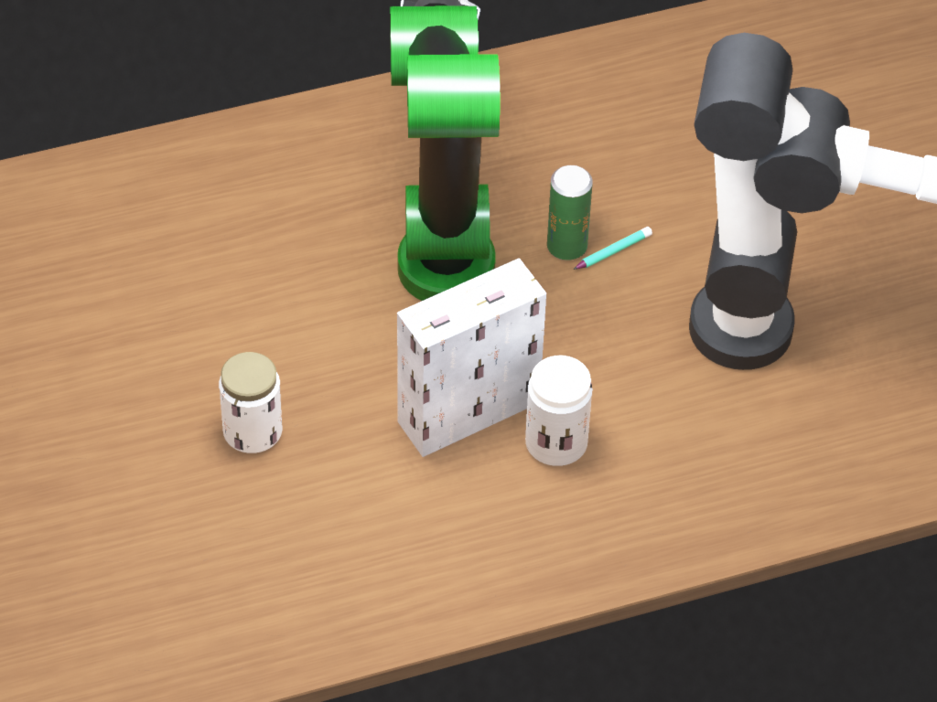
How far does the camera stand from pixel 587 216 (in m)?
3.608

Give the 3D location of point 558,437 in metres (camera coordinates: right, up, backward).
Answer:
(0.109, -0.104, -3.408)

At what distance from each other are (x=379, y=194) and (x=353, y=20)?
1.455 meters

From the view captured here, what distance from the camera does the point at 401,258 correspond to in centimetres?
361.5

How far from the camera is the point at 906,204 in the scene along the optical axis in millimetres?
3733

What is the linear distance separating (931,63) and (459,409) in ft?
3.028

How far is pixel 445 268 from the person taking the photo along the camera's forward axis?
3.589 metres

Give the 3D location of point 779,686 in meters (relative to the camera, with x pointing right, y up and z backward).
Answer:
(0.471, -0.509, -4.279)

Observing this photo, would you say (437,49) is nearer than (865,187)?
Yes

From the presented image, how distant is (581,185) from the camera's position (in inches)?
140.38

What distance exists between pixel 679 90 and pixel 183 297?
2.470ft

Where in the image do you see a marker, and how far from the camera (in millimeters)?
(614,248), 3663 millimeters

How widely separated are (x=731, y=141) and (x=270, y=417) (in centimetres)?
65.4

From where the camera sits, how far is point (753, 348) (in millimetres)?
3535

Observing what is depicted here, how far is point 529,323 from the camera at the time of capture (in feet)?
11.073

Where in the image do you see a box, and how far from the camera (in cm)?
(468, 356), 335.7 cm

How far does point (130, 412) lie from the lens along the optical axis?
3.500 meters

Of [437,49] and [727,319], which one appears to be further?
[727,319]

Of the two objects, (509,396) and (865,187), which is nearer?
(509,396)
